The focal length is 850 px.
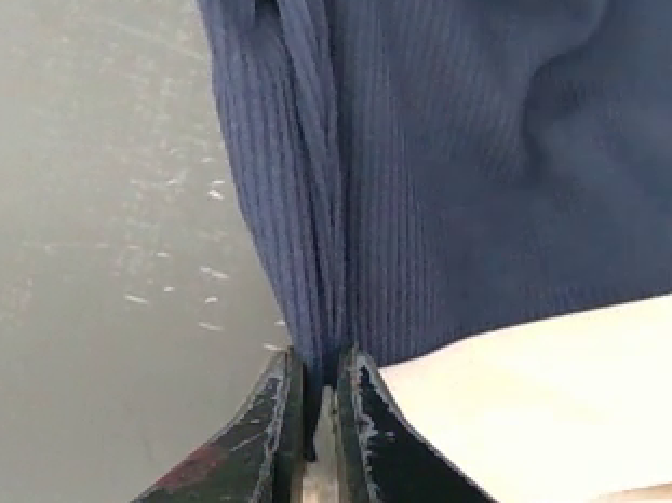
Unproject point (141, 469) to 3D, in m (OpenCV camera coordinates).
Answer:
(-0.048, 0.053, 0.207)

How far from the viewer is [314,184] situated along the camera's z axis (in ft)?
0.482

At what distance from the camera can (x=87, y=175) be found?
0.197 m

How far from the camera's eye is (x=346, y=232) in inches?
6.19

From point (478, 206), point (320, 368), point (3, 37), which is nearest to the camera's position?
point (320, 368)

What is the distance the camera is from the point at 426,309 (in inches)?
6.56

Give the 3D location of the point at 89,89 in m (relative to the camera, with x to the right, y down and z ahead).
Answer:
(-0.056, -0.037, 0.195)

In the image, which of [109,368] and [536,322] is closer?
[536,322]

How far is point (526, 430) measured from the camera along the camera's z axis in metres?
0.168

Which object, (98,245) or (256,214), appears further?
(98,245)

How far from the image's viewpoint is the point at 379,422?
0.356 ft

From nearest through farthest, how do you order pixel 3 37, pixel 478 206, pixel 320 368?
pixel 320 368 → pixel 478 206 → pixel 3 37

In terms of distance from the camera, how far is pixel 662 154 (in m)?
0.181

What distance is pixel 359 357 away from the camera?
0.457 ft

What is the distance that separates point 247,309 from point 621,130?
0.093 m

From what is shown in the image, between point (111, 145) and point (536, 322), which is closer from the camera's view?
point (536, 322)

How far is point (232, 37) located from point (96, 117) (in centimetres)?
6.4

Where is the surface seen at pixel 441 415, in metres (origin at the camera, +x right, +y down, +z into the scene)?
(0.021, 0.032, 0.166)

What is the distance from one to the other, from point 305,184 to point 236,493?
7.0cm

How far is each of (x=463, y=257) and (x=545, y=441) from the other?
40 millimetres

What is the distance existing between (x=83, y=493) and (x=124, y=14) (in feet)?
0.379

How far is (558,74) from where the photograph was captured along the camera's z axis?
17.7 cm

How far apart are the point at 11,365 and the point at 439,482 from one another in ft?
0.479
